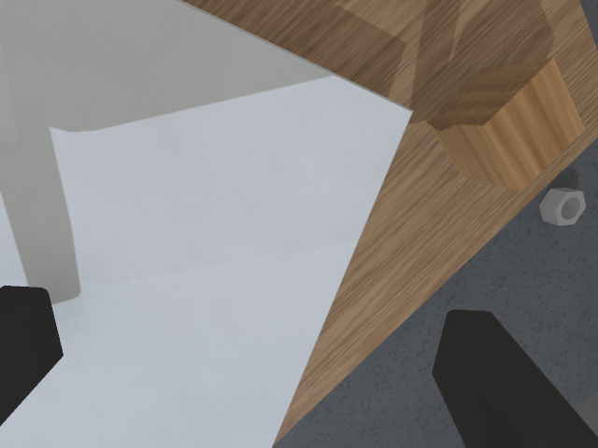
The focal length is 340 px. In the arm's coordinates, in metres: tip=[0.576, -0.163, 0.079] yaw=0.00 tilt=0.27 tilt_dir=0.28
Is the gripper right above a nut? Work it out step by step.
Nut: at (556, 203)
Going straight down, the gripper lands at: (240, 288)
Offset right in the image ≈ 0.144 m
Offset up in the image ≈ 0.025 m
Image right, in the arm's axes = (cos(yaw), sin(yaw)) = (cos(0.00), sin(0.00)) = (1.000, 0.000)
Image up, in the arm's axes = (-sin(yaw), cos(yaw)) = (0.000, 1.000)
Move = offset right × image right + offset up × image up = 0.144 × (1.000, 0.000) + 0.025 × (0.000, 1.000) = (0.144, 0.025) m
Goal = tip + move = (0.576, -0.163) + (0.144, 0.025) = (0.720, -0.138) m
Distance to move = √(0.144² + 0.025²) = 0.146 m
Lined up (within 0.02 m)? 0.146 ≥ 0.02, so no
